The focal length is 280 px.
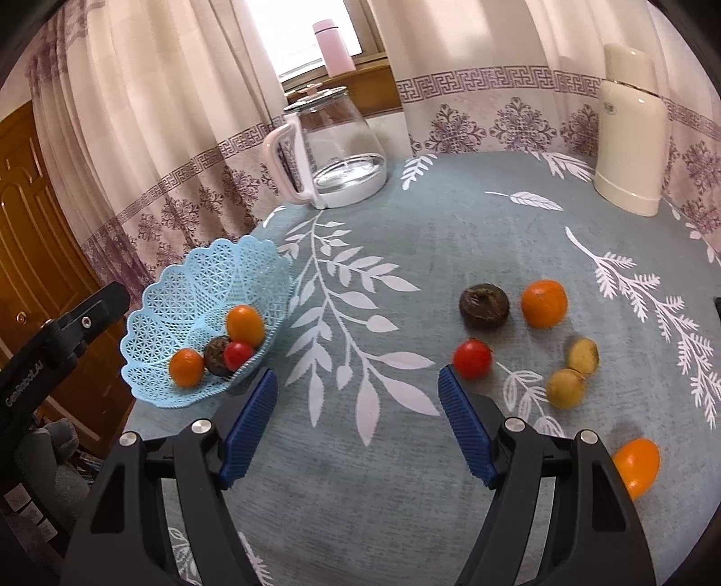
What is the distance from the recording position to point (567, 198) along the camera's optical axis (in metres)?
0.285

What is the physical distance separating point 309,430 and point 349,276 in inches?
6.55

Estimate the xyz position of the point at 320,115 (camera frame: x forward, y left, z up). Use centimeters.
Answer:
(35.6, 5.7, 27.7)

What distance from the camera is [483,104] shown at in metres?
0.423

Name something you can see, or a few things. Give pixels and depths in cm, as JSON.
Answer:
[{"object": "dark round fruit", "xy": [483, 305], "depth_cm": 19.5}, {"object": "red tomato", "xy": [472, 359], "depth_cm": 16.9}]

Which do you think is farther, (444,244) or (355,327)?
(444,244)

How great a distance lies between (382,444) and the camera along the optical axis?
6.48 inches

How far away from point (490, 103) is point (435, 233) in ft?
1.257

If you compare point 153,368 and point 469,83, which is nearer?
point 153,368

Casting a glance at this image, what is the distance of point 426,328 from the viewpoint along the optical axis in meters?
0.223

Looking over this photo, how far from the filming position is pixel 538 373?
0.162 meters

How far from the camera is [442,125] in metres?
0.472

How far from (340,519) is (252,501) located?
0.220 ft

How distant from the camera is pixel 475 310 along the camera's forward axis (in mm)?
198

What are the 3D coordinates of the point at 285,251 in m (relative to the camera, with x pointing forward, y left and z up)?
(0.371, 0.100, 0.063)

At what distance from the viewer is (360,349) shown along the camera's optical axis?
0.227 metres

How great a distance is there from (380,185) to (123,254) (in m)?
1.342

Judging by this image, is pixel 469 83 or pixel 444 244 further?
pixel 469 83
